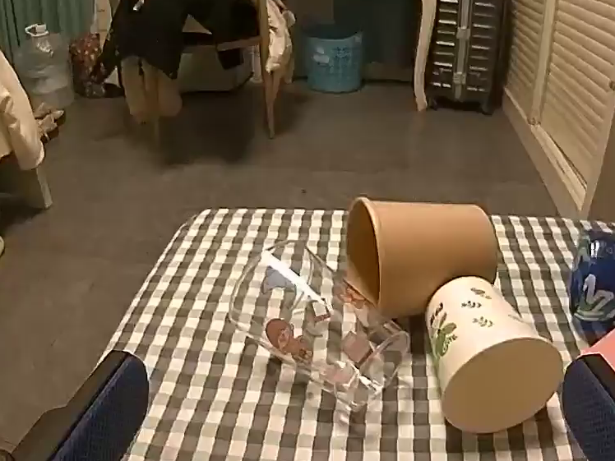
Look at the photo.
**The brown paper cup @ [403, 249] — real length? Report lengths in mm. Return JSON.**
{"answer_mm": 110}

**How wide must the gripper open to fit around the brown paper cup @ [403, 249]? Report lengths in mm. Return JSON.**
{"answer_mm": 74}

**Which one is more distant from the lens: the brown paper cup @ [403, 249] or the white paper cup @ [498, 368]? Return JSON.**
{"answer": "brown paper cup"}

